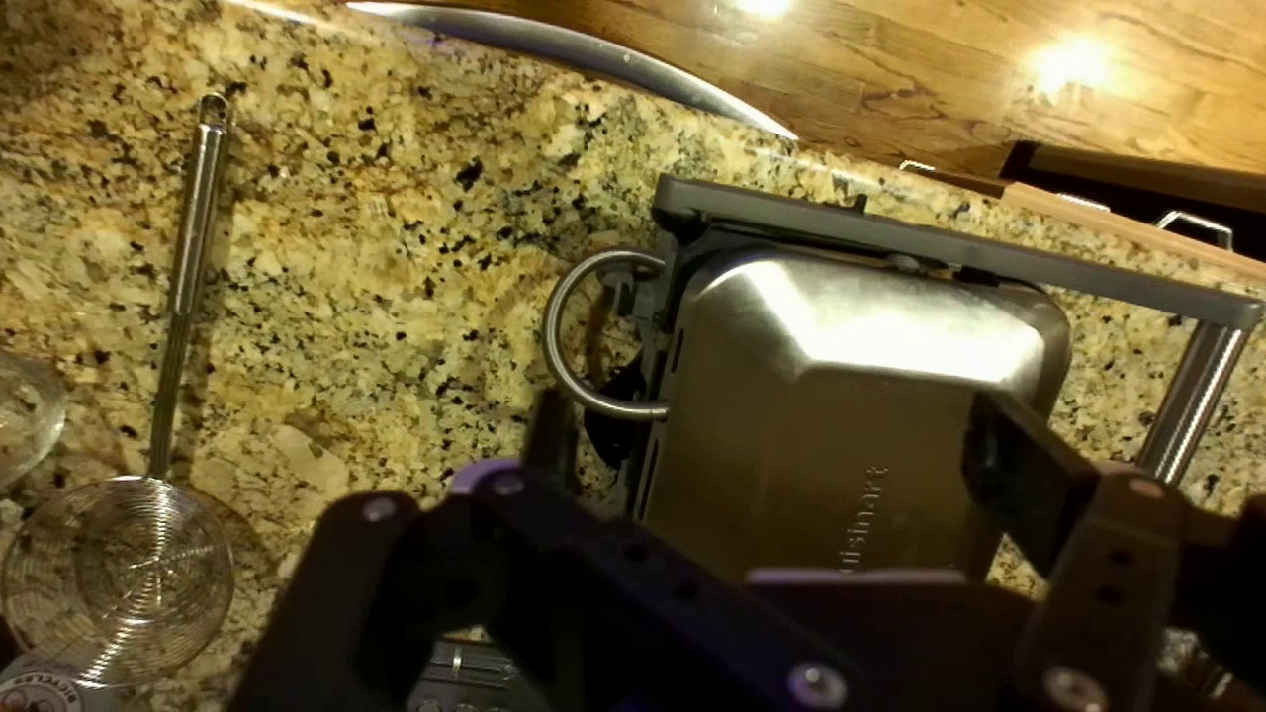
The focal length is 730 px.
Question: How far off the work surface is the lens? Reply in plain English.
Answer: The camera is at 483 mm.

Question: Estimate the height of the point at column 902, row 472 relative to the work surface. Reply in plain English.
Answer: It's 154 mm up.

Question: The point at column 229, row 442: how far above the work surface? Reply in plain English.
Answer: It's 0 mm up.

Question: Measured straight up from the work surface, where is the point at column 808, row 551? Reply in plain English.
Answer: Its height is 155 mm.

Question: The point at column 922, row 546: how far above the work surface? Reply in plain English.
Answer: Its height is 152 mm.

